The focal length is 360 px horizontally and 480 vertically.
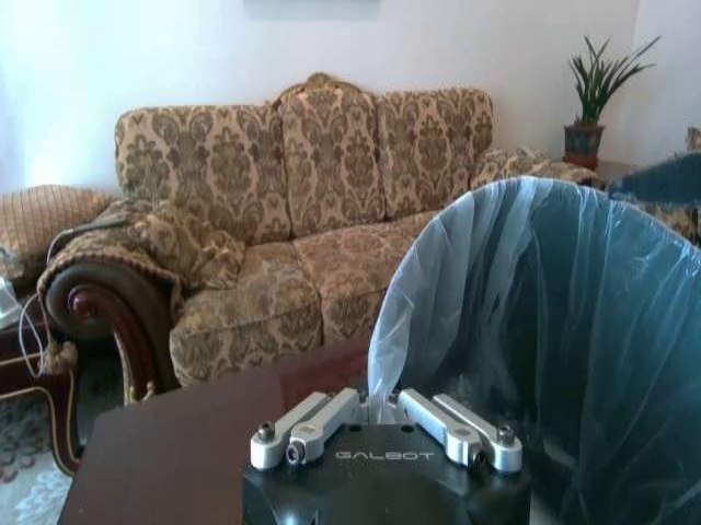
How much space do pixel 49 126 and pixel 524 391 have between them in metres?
2.32

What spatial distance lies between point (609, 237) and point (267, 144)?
1800 mm

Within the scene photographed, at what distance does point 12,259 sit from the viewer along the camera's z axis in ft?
4.36

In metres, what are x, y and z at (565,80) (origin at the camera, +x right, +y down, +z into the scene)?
(1.683, -1.111, 2.831)

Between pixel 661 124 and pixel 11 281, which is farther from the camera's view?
pixel 661 124

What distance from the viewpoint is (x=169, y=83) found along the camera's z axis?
1.91m

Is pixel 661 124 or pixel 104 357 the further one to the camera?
pixel 661 124

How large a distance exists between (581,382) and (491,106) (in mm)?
2276

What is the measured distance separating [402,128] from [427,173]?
0.828 feet

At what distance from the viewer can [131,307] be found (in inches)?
47.87

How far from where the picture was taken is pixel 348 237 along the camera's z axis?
1.85 m

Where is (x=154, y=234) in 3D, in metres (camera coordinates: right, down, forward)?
(-0.757, -0.088, 1.344)

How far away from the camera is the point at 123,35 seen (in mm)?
1793

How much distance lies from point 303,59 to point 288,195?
66.7 centimetres

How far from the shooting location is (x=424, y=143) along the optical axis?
2123 millimetres

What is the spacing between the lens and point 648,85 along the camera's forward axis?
2.88 m

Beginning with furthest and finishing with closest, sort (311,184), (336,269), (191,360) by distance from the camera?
(311,184), (336,269), (191,360)

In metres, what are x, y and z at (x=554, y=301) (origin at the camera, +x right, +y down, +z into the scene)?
(0.147, 0.020, 0.262)

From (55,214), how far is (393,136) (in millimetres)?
1649

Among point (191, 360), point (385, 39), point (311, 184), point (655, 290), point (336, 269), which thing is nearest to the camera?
point (655, 290)

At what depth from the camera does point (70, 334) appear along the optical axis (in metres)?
1.18

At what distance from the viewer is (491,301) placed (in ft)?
0.86

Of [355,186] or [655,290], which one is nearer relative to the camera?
[655,290]
